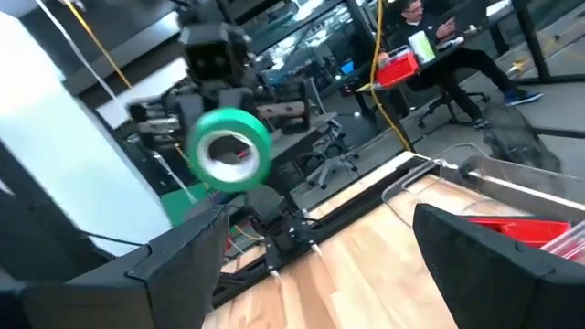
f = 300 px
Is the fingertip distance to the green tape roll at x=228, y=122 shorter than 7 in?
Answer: Yep
